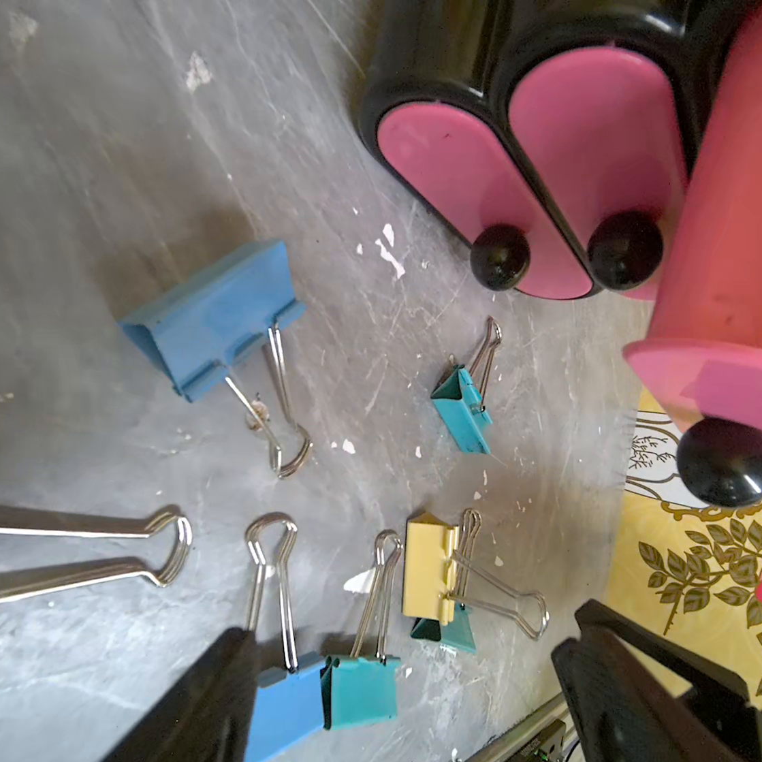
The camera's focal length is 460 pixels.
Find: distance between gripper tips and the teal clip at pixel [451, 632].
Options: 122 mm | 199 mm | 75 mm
199 mm
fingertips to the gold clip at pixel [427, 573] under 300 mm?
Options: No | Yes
Yes
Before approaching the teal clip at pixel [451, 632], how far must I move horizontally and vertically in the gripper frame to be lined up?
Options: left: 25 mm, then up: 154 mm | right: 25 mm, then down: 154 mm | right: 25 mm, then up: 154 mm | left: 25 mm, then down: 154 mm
right: 25 mm, then down: 154 mm
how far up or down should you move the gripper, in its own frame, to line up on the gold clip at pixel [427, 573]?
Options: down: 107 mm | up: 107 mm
down: 107 mm
